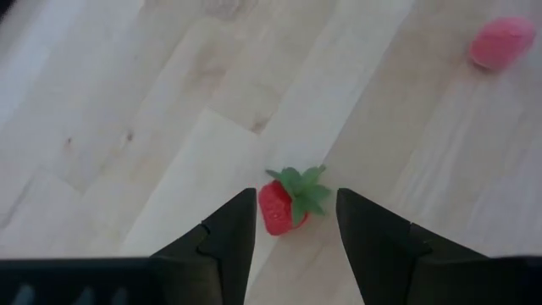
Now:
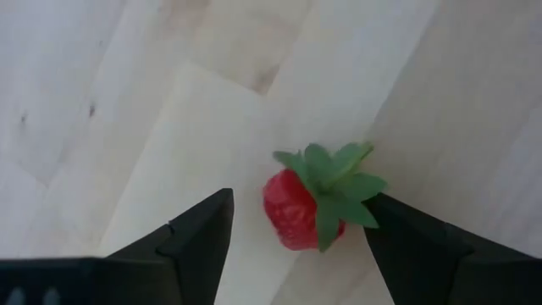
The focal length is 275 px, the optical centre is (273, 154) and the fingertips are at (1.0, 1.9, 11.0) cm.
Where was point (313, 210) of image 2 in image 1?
[289, 203]
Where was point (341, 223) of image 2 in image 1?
[306, 212]
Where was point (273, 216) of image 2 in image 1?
[264, 207]
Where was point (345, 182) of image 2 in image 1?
[308, 189]
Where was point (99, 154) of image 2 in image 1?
[132, 170]
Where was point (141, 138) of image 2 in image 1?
[167, 159]
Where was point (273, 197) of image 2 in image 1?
[265, 196]
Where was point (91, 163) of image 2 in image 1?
[124, 176]
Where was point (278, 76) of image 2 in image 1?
[268, 123]
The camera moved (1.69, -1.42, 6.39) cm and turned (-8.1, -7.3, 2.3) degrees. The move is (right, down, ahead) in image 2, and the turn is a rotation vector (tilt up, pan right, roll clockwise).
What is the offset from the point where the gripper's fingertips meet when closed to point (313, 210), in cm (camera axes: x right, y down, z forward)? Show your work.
Same point in image 1: (289, 203)
Lens distortion: small
Corrected for the turn = (289, 203) rotated by (8.1, 7.3, -2.3) degrees = (325, 163)
Shift in y = 163 - 210 = -47 px
Pixels from centre = 163 - 154 = 9 px
Depth = (focal length * move down - pixels from centre * move ahead) / shift = (275 * (-1.42) - 9 * 6.39) / (-47) = (-390.5 - 57.51) / (-47) = -448.01 / (-47) = 9.5 cm
Right of the camera = (x - centre x) * depth / focal length = (313 - 273) * 9.5 / 275 = 1.4 cm
Down from the camera = (y - centre y) * depth / focal length = (210 - 154) * 9.5 / 275 = 1.9 cm
Offset = (right, down, depth) - fingertips = (1.4, 1.9, 9.5) - (1.0, 1.9, 11.0) = (0.4, 0.0, -1.5) cm
Between the fingers? yes
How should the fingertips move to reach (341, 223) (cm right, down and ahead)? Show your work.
Same point in image 1: (306, 212)
Lens distortion: small
Corrected for the turn = (306, 212) rotated by (8.1, 7.3, -2.3) degrees = (343, 171)
Shift in y = 171 - 223 = -52 px
Pixels from centre = 171 - 154 = 17 px
Depth = (focal length * move down - pixels from centre * move ahead) / shift = (275 * (-1.42) - 17 * 6.39) / (-52) = (-390.5 - 108.63) / (-52) = -499.13 / (-52) = 9.6 cm
Right of the camera = (x - centre x) * depth / focal length = (341 - 273) * 9.6 / 275 = 2.4 cm
Down from the camera = (y - centre y) * depth / focal length = (223 - 154) * 9.6 / 275 = 2.4 cm
Offset = (right, down, depth) - fingertips = (2.4, 2.4, 9.6) - (1.0, 1.9, 11.0) = (1.4, 0.5, -1.4) cm
Between the fingers? yes
